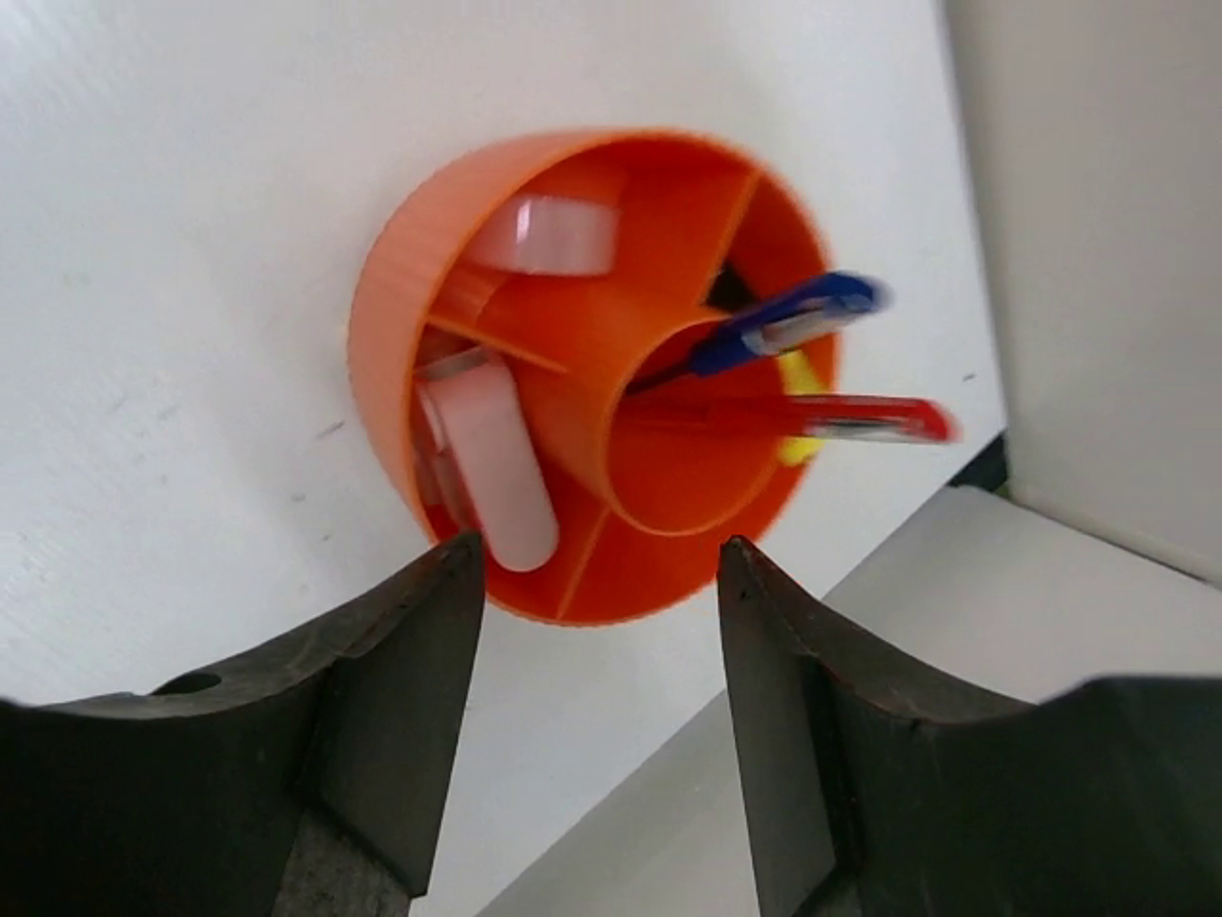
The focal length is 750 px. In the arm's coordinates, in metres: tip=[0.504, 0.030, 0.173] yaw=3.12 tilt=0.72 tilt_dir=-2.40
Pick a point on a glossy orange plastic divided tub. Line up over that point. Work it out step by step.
Glossy orange plastic divided tub: pixel (652, 501)
Spot straight below the gripper: (457, 428)
Offset right in the picture ≈ 0.046 m
Offset up in the picture ≈ -0.022 m
Picture right, in the arm's axes = (cos(yaw), sin(yaw)) = (cos(3.12), sin(3.12)) = (-1.000, 0.022)
Picture up, in the arm's axes = (-sin(yaw), cos(yaw)) = (-0.022, -1.000)
Move = offset right × picture right + offset up × picture up = 0.046 × (-1.000, 0.022) + (-0.022) × (-0.022, -1.000) = (-0.046, 0.023) m
New position = tip + move = (0.504, 0.030) + (-0.046, 0.023) = (0.458, 0.053) m
Length of the move = √((-0.046)² + 0.023²) = 0.051 m
Already lined up (within 0.02 m)? 0.051 ≥ 0.02, so no
